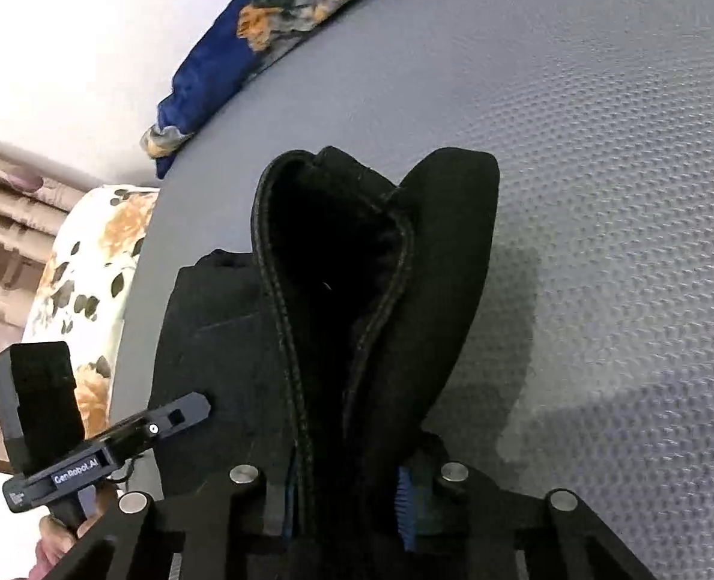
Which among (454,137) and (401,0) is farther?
(401,0)

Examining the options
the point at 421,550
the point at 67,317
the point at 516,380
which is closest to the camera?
the point at 421,550

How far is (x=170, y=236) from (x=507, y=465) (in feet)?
1.784

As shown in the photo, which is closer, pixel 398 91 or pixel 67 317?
pixel 398 91

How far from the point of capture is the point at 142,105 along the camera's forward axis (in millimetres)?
649

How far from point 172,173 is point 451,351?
736 mm

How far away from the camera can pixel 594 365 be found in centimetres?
12.2

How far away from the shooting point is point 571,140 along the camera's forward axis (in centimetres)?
15.3

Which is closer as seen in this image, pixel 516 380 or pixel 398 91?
pixel 516 380

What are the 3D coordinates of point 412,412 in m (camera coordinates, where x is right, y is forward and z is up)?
(0.014, 0.085, -0.029)

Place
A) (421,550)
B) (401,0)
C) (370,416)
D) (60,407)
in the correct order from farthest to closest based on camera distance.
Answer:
(401,0), (60,407), (370,416), (421,550)

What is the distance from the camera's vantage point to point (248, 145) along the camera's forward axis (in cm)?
41.0

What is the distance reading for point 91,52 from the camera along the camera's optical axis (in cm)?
48.2

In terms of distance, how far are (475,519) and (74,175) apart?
4.270ft

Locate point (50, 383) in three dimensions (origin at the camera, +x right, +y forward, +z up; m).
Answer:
(-0.222, 0.195, -0.066)

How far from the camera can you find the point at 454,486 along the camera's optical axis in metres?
0.071

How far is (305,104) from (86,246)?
26.65 inches

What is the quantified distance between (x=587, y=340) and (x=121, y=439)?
0.236 meters

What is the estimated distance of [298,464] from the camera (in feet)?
0.250

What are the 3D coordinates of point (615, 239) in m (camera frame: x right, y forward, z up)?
(0.110, 0.130, 0.023)

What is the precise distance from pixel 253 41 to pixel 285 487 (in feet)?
1.745

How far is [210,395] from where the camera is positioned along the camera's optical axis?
0.210 m

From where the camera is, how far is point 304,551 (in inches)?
2.63
